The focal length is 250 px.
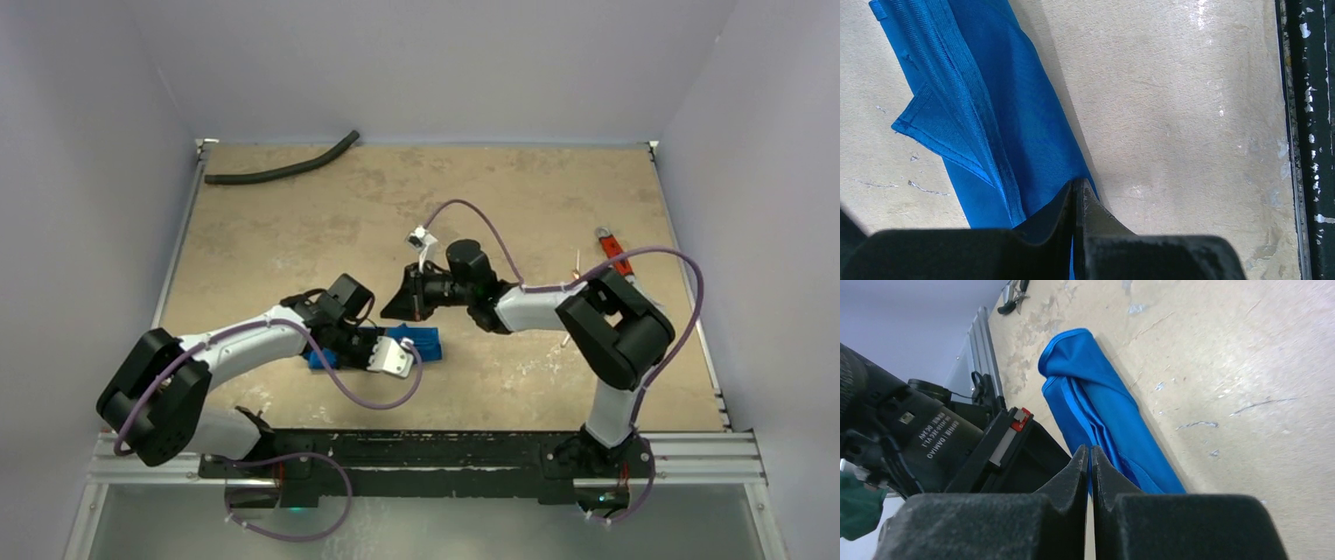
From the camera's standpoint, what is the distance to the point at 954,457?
15.3 cm

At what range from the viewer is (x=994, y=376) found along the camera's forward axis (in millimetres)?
460

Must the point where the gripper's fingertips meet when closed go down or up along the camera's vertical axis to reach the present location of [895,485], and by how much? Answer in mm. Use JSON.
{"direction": "down", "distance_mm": 21}

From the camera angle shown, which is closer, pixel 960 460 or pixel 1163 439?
pixel 960 460

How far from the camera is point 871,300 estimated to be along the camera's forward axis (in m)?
0.48

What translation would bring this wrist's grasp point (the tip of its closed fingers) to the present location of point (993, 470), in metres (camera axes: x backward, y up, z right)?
(-0.015, -0.015, -0.063)

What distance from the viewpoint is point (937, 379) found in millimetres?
669

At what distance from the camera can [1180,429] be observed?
19.4 cm

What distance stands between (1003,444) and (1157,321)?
166 millimetres

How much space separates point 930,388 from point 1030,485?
253 millimetres

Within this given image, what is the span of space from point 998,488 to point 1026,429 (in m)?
0.05

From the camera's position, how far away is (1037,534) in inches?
1.35

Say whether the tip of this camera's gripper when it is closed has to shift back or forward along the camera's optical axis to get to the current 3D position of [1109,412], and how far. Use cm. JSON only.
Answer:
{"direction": "forward", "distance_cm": 7.7}

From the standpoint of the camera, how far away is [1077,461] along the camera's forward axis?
0.376ft

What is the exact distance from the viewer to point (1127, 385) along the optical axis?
0.24m

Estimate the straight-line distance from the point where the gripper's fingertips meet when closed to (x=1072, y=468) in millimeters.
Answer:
44

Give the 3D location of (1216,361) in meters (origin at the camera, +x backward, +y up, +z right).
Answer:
(-0.183, 0.045, 0.090)

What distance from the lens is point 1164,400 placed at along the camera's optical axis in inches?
8.21

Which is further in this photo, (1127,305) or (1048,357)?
(1048,357)

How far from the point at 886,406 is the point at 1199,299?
0.744 ft

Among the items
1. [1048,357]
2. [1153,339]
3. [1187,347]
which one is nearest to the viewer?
[1187,347]

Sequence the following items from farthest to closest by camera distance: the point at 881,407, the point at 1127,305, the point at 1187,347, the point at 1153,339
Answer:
the point at 1127,305, the point at 1153,339, the point at 1187,347, the point at 881,407

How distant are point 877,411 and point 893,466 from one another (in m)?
0.03

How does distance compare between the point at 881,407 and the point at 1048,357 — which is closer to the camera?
the point at 881,407

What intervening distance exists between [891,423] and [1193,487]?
19.5cm

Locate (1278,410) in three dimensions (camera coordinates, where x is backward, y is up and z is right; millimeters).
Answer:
(-152, 8, 113)

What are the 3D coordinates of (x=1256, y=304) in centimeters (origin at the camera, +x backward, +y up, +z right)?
(-16.8, 8.1, 11.1)
